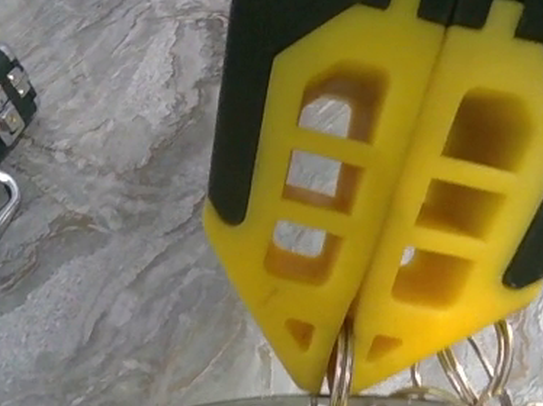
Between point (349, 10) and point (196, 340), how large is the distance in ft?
0.805

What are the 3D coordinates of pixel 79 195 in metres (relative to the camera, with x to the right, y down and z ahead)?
(-0.133, -0.005, 0.390)

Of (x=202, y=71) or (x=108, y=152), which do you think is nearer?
(x=108, y=152)

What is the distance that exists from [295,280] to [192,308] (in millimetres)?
227

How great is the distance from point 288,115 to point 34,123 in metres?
0.436

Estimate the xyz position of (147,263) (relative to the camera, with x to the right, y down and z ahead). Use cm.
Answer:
(-7.4, 3.6, 33.5)

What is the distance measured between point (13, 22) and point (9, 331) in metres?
0.409

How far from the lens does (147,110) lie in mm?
443

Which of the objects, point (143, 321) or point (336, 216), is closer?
point (336, 216)

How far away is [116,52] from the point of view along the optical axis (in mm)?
516

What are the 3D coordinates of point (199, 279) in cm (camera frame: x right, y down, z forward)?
(-4.1, 4.3, 31.9)

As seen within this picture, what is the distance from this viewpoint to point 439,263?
9.1cm

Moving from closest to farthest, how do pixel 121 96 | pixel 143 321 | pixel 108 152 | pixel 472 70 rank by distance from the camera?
pixel 472 70, pixel 143 321, pixel 108 152, pixel 121 96

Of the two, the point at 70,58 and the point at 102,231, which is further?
the point at 70,58

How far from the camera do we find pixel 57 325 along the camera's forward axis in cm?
31.6

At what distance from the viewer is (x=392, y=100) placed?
0.075 m

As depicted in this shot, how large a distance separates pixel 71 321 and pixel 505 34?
0.973 ft

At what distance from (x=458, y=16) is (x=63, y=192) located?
1.205 feet

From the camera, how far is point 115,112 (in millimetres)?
449

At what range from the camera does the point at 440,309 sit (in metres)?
0.088

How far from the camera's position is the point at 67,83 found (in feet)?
1.628

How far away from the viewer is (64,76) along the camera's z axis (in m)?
0.506

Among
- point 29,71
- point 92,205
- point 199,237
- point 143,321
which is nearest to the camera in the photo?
point 143,321
